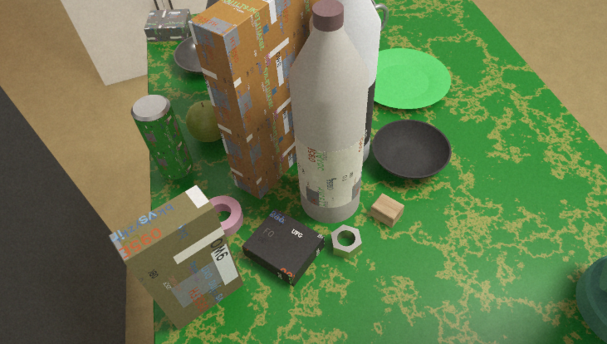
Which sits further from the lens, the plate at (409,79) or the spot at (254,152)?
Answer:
plate at (409,79)
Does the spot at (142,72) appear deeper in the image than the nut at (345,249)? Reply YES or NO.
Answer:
YES.
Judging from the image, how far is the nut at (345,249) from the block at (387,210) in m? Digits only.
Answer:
0.084
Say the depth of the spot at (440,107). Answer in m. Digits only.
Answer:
0.773
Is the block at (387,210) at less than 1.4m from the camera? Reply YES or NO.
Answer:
YES.
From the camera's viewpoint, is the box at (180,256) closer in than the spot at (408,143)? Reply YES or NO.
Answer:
YES.
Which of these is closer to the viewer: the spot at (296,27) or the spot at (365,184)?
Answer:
spot at (296,27)
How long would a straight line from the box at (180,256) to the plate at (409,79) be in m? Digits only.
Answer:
0.550
